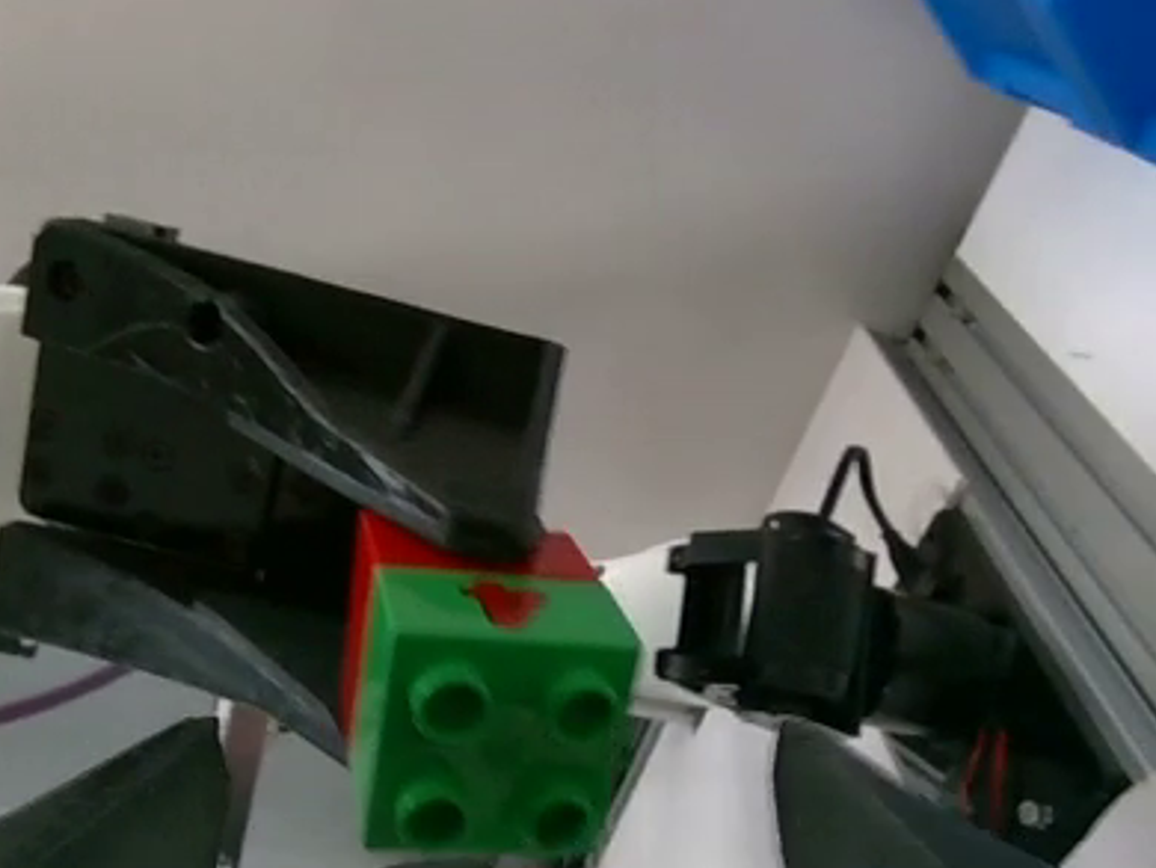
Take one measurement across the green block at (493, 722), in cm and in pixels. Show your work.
Real span ~ 3.5 cm
Opposite edges: (483, 851), (505, 577)
Span in pixels = sqrt((505 - 483)**2 + (851 - 577)**2) = 275 px
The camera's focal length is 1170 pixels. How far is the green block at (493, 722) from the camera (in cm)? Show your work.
Depth = focal length * real span / span in pixels = 1170 * 3.5 / 275 = 14.9 cm
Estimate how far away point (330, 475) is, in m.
0.18
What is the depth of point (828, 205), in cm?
69.8
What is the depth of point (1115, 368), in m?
0.50
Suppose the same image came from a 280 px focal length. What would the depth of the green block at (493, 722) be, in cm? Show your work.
Depth = focal length * real span / span in pixels = 280 * 3.5 / 275 = 3.6 cm
